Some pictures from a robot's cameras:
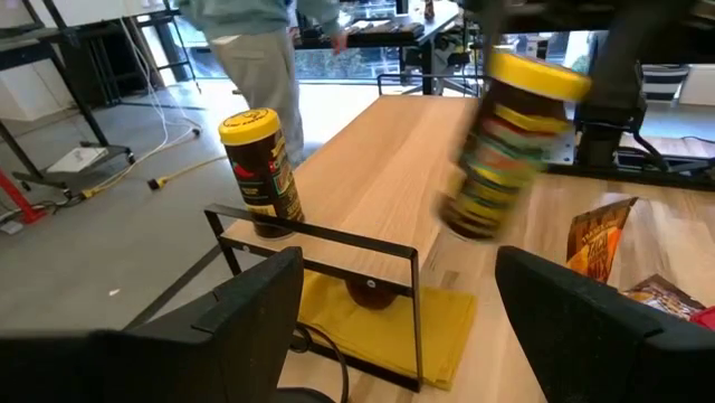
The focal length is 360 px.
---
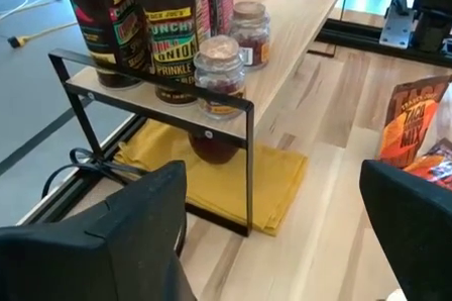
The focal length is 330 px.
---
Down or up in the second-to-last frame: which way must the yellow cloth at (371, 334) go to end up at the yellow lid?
Up.

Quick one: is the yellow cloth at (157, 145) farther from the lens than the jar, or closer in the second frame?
Farther.

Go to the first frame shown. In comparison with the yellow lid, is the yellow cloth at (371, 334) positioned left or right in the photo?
Right.

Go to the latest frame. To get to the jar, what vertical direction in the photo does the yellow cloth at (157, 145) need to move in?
Up.

